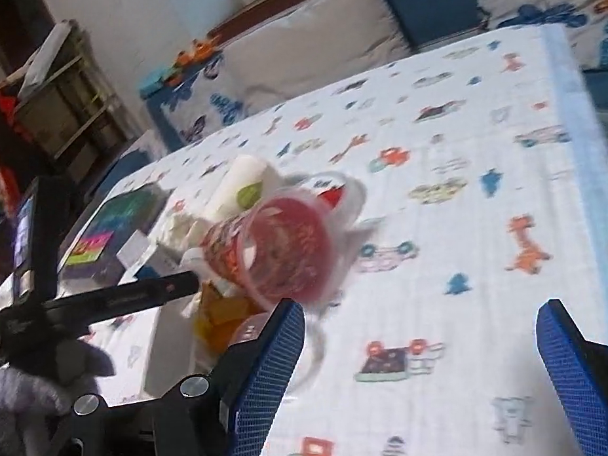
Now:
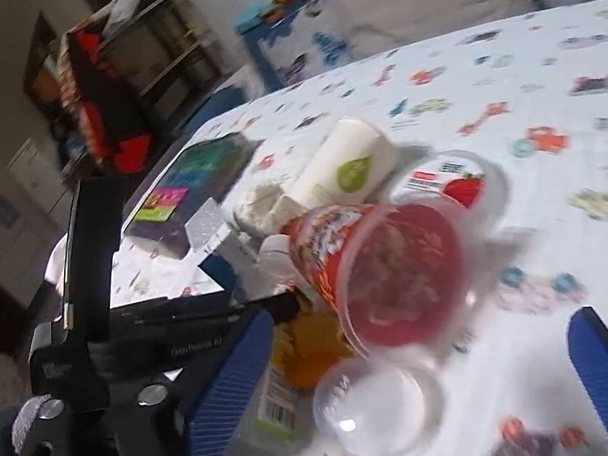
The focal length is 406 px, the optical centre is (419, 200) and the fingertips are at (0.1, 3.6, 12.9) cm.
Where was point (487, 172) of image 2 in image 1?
[348, 184]
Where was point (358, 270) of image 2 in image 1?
[257, 265]
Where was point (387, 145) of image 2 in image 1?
[274, 174]
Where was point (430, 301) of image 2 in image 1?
[310, 276]
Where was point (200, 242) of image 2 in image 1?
[133, 260]
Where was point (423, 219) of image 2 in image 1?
[300, 214]
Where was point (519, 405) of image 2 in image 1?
[378, 332]
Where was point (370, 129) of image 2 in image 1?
[261, 162]
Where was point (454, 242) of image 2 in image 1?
[324, 233]
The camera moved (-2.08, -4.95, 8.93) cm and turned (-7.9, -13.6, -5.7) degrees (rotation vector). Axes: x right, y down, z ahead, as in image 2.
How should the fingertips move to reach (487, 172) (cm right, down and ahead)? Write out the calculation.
In image 1: (348, 184)
Lens distortion: small
Without the rotation = (348, 184) rotated by (7.9, 13.6, 5.7) degrees = (450, 125)
Parallax in y = 125 - 172 = -47 px
Pixels from centre = 125 - 200 = -75 px
Depth = (focal length · move down - pixels from centre · move ahead) / parallax = (406 · (-4.95) - (-75) · 8.93) / (-47) = (-2009.7 - (-669.75)) / (-47) = -1339.95 / (-47) = 28.5 cm
Right of the camera = (x - centre x) · depth / focal length = (487 - 419) · 28.5 / 406 = 4.8 cm
Down from the camera = (y - centre y) · depth / focal length = (172 - 200) · 28.5 / 406 = -2.0 cm
From the fingertips = (right, down, depth) - fingertips = (4.8, -2.0, 28.5) - (0.1, 3.6, 12.9) = (4.7, -5.6, 15.6) cm
If I closed now, would that point be between the fingertips? no
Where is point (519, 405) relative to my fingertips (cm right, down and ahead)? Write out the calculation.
In image 1: (378, 332)
Lens distortion: too large to triangulate
Depth by eye ≈ 17.5 cm
Right of the camera ≈ 4.9 cm
Down from the camera ≈ 10.0 cm
From the fingertips = (right, down, depth) - fingertips = (4.9, 10.0, 17.5) - (0.1, 3.6, 12.9) = (4.8, 6.4, 4.6) cm
If I closed now, would that point be between the fingertips? no
